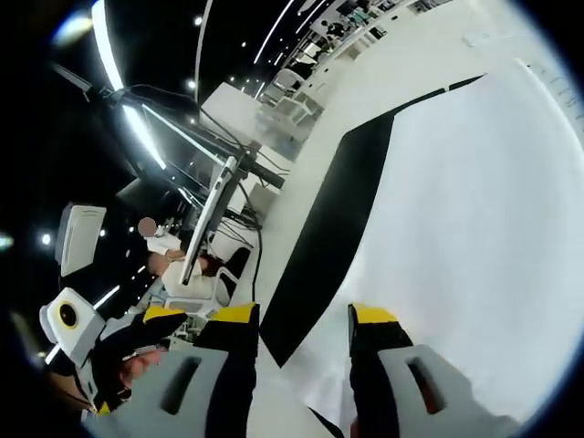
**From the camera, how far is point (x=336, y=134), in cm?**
31.6 centimeters

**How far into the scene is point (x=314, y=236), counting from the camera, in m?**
0.217 meters

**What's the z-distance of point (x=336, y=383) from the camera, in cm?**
9.4 centimeters

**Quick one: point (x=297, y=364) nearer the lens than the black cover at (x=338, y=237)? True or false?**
true

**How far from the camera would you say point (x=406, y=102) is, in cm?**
17.6 centimeters

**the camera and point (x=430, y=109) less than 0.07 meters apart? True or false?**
false

